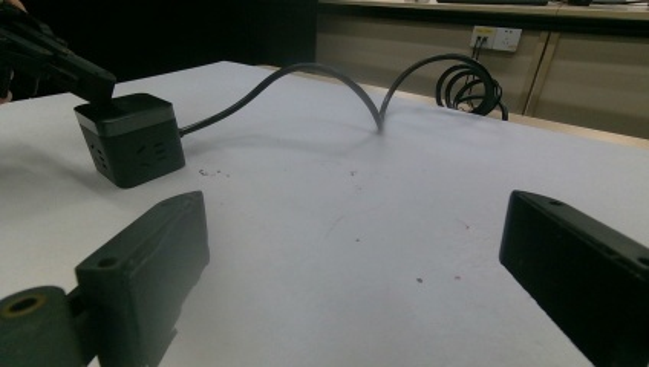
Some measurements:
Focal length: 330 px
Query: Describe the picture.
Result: Two dark gripper jaws frame a white table where another dark device touches a cube-shaped power strip, whose cable runs back to a coil near the far edge.
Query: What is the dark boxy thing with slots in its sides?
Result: It is a cube-shaped power strip with outlets on its sides.
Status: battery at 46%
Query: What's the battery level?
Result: 46%
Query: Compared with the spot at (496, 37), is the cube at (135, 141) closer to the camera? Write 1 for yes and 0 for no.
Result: 1
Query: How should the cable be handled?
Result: Move it gently without yanking or kinking it, since it may be plugged in.
